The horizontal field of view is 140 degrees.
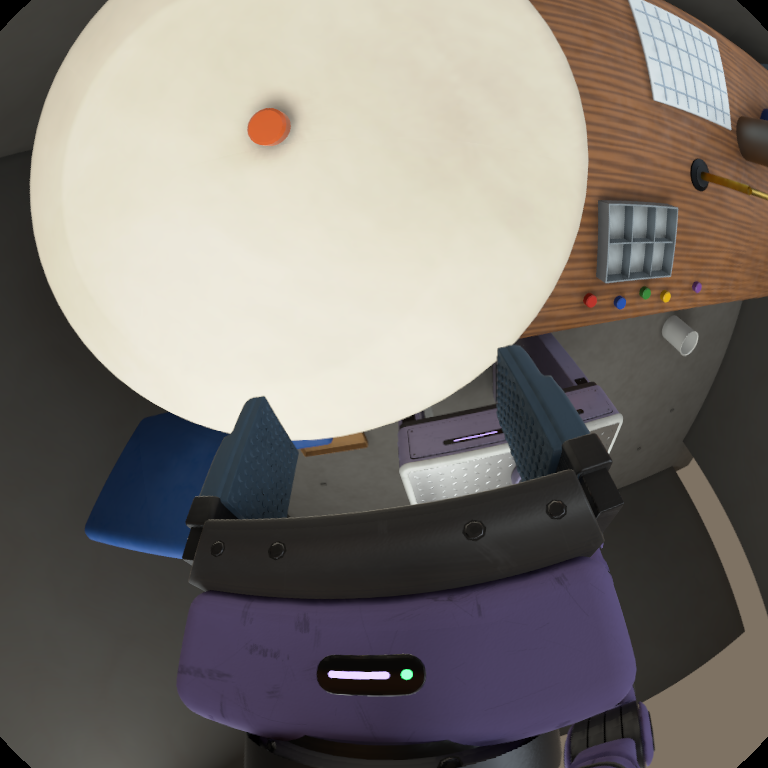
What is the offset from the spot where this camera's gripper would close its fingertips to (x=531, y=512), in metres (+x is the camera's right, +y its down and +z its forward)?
(0.029, 0.017, -0.075)

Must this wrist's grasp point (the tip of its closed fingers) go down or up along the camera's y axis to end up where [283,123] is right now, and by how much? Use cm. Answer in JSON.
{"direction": "up", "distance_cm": 22.7}

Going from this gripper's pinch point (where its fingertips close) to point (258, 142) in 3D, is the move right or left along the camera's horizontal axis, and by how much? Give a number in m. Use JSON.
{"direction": "left", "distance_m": 0.108}

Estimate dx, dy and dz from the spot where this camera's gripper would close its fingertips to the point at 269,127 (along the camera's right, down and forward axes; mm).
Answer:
(-97, -225, 59)

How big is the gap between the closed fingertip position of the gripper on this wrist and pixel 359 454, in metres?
2.053

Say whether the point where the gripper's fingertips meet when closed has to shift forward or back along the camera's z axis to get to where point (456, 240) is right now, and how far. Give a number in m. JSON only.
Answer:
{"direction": "forward", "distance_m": 0.152}

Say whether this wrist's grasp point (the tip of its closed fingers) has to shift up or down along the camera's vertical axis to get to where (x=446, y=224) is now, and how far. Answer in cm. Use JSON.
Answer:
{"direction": "up", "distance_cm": 16.3}

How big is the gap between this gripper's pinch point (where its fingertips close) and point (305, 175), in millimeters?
239

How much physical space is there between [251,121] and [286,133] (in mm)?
34

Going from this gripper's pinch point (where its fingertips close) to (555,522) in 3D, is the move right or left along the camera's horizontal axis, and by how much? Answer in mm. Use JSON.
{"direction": "right", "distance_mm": 33}

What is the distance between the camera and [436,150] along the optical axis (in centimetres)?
22.6

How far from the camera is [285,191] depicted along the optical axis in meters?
0.246

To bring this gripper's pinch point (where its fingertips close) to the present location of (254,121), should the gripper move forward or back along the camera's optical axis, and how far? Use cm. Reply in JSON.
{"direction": "forward", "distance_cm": 5.3}

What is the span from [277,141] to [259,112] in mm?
33

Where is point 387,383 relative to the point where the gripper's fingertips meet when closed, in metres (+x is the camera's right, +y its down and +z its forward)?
(0.004, -0.010, 0.278)

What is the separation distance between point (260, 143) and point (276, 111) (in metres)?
0.032

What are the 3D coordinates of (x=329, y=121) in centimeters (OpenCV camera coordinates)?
(-4.8, -23.1, 20.6)

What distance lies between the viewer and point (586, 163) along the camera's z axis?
25.8 centimetres

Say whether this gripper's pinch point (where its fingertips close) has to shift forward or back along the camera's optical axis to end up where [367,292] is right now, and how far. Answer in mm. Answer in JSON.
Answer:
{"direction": "forward", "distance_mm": 186}

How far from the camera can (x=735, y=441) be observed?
1.533 m
